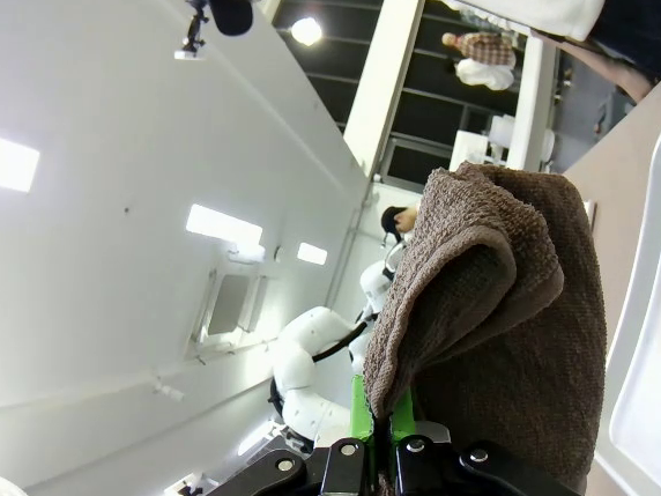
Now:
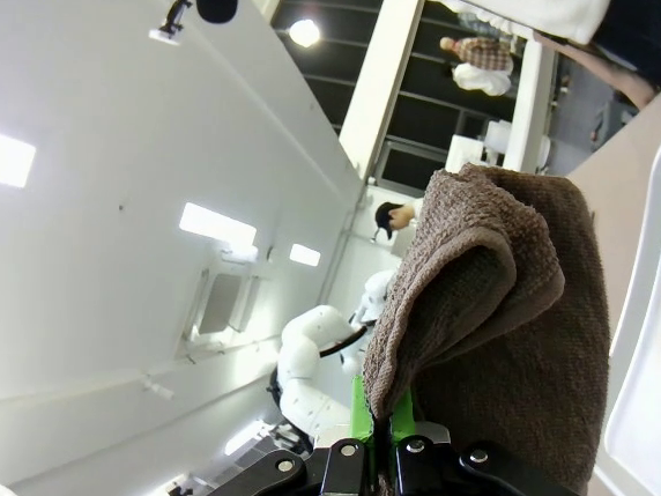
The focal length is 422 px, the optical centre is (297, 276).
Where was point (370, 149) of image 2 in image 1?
[375, 147]
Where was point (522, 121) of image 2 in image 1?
[525, 116]
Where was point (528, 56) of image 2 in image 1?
[530, 50]
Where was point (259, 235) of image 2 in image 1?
[265, 234]
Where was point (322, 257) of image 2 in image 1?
[330, 255]
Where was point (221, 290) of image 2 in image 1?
[229, 291]
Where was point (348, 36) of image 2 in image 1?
[350, 34]
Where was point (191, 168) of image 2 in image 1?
[196, 169]
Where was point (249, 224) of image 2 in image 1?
[255, 224]
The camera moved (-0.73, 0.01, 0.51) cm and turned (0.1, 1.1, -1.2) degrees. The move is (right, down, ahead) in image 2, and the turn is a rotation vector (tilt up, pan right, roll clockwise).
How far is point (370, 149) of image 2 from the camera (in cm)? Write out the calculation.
Same point in image 1: (375, 147)
Lens distortion: small
Without the rotation = (375, 147) rotated by (-0.1, -1.1, 1.2) degrees = (369, 150)
Disparity in x = 369 - 370 = -1 px, too small to triangulate
Estimated depth ~ 624.5 cm
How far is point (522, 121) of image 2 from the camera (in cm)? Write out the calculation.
Same point in image 1: (525, 116)
Lens distortion: too large to triangulate
Estimated depth ~ 175.6 cm
